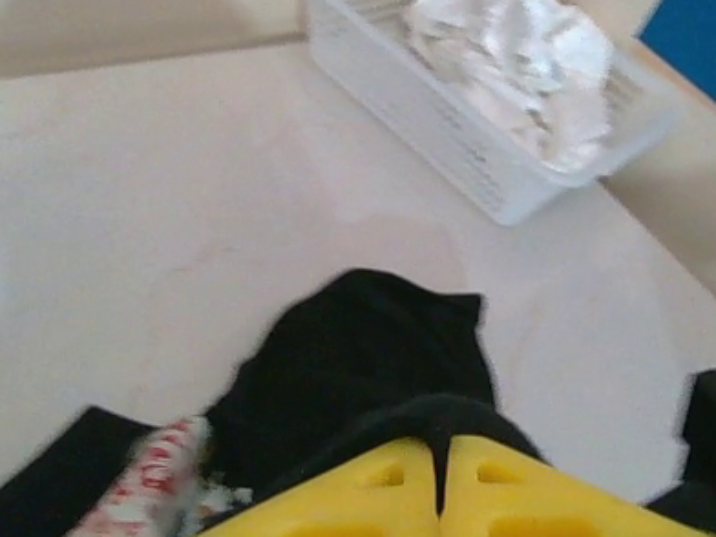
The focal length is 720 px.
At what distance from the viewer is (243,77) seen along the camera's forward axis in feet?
2.24

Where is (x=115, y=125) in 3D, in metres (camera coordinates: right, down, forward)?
(-0.195, -0.117, 0.597)

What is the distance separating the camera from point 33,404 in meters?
0.44

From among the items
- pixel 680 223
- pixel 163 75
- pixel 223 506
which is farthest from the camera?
pixel 680 223

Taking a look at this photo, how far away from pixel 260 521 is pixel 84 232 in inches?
19.18

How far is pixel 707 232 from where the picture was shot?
0.71m

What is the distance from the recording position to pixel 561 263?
644 mm

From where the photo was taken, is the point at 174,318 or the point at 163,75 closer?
the point at 174,318

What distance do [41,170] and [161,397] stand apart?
206 millimetres

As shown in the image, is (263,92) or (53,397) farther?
(263,92)

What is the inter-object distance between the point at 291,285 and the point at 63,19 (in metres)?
0.30

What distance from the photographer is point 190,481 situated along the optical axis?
362mm

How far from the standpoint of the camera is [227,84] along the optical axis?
66.9 centimetres

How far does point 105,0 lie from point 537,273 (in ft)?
1.44

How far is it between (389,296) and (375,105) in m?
0.24

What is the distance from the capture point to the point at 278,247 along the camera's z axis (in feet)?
1.85

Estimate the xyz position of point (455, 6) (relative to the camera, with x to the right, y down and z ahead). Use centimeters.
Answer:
(10.3, -27.7, 73.3)

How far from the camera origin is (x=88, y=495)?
37.9cm

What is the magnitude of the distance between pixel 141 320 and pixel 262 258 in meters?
0.10

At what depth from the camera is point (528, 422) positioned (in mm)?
523

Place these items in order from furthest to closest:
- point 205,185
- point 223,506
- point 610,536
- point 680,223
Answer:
1. point 680,223
2. point 205,185
3. point 223,506
4. point 610,536

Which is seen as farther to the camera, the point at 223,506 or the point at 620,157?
the point at 620,157

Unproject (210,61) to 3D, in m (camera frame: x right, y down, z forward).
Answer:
(-0.139, -0.198, 0.686)
